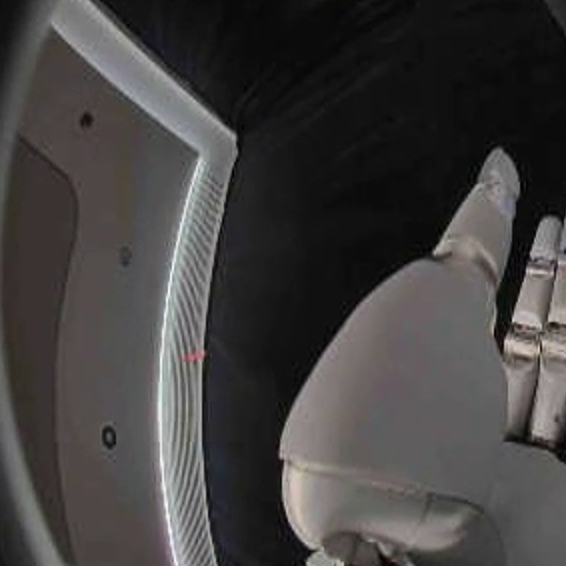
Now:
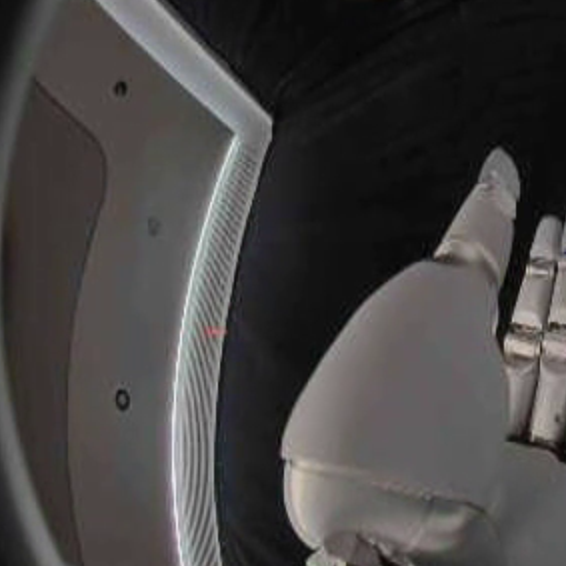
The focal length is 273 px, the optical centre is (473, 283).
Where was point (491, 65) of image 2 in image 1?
[447, 57]
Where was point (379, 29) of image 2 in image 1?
[337, 33]
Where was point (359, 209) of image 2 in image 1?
[326, 212]
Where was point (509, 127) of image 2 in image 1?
[469, 117]
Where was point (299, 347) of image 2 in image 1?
[278, 358]
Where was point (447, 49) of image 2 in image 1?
[404, 46]
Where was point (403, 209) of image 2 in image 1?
[369, 206]
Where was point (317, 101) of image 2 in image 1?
[279, 112]
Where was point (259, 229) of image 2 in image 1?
[230, 247]
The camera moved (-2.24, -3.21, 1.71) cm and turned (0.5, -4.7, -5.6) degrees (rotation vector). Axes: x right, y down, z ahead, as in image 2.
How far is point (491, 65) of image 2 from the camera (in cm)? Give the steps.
Match in image 1: (447, 57)
Lens distortion: too large to triangulate
Estimated depth ≈ 84.9 cm
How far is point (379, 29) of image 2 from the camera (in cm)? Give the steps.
Match in image 1: (337, 33)
Lens distortion: too large to triangulate
Estimated depth ≈ 105.1 cm
